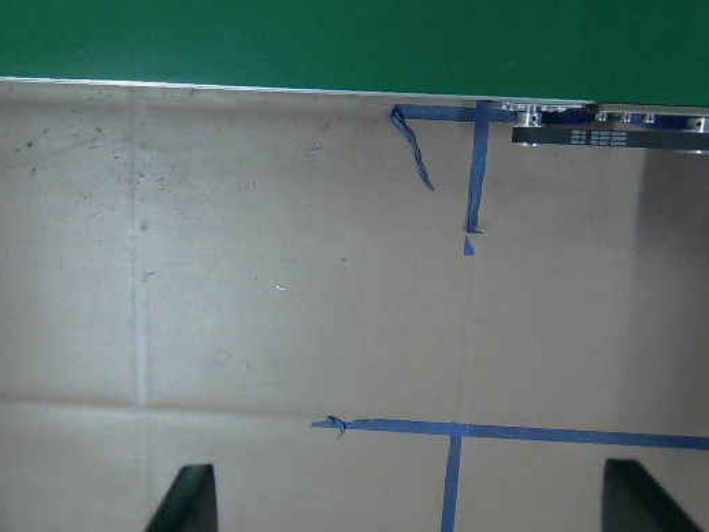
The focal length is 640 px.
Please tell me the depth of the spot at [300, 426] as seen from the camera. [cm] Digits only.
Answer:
50.2
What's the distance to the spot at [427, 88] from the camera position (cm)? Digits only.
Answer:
37.7
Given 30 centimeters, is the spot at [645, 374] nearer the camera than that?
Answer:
no
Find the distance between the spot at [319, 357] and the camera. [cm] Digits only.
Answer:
49.0
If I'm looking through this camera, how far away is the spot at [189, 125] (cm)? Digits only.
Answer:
46.0
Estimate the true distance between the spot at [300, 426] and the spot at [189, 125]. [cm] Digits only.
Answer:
24.4
